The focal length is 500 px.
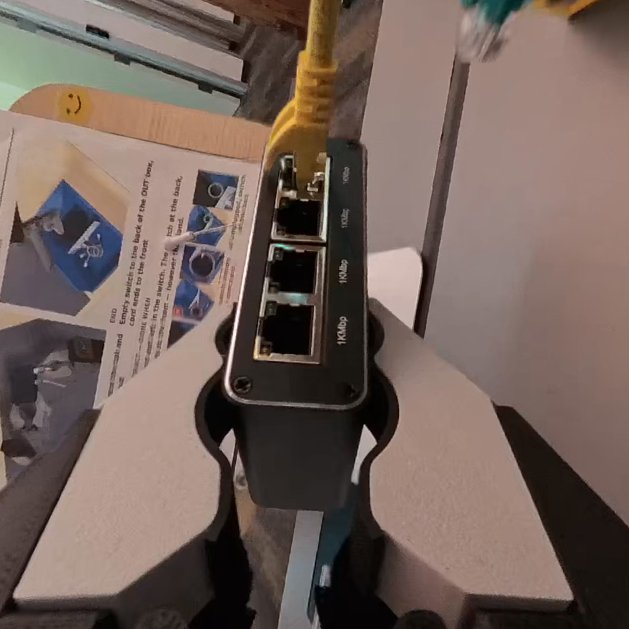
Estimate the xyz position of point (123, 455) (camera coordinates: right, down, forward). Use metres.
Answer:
(-0.032, 0.024, 0.082)

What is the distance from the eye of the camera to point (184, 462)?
0.080 meters

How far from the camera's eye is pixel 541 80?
0.371 meters

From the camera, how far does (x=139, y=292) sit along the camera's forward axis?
1.249 feet

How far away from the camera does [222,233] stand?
38.5 centimetres

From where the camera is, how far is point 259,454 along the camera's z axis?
0.108 m

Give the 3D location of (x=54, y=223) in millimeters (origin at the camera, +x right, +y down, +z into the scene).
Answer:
(-195, -66, 376)

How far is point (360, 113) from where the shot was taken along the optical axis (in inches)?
87.71

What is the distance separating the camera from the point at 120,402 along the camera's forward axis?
0.094 meters

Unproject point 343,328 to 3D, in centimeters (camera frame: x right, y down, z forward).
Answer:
(0.6, 0.3, 10.2)

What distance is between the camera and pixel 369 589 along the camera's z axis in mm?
75

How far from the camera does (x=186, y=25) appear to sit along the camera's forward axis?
14.536ft

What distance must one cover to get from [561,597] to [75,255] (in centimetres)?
38.8
